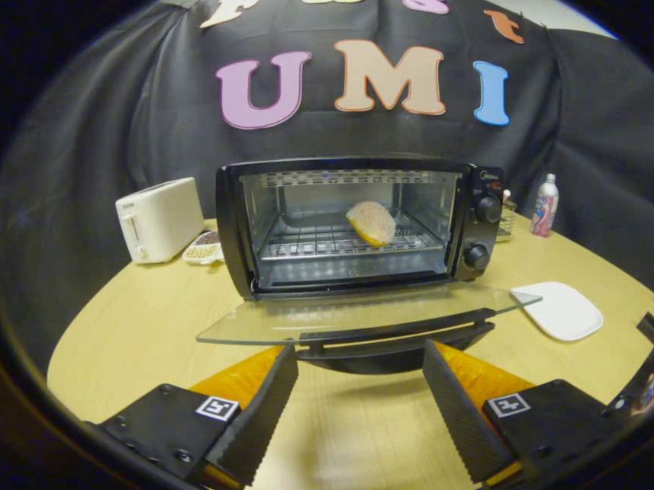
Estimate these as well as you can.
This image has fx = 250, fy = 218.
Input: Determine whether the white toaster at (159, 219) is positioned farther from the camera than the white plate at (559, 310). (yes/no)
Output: yes
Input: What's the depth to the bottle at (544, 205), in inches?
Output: 17.9 in
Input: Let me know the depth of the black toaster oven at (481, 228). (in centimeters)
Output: 27.1 cm
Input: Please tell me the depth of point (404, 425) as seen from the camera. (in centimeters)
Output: 14.1 cm
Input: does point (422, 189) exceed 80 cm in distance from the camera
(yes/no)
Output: no
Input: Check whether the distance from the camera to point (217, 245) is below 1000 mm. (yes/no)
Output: yes
